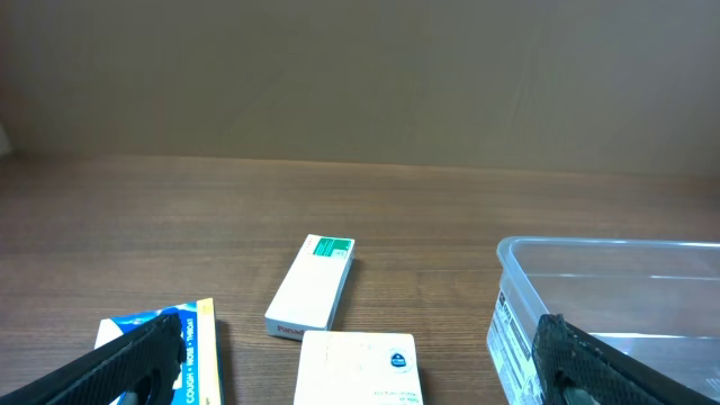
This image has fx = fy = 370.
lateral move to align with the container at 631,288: Right by 22.4 cm
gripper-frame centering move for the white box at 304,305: Left by 4.6 cm, then down by 13.5 cm
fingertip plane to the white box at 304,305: 16.2 cm
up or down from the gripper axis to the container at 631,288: Down
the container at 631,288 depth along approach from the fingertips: 16.6 cm
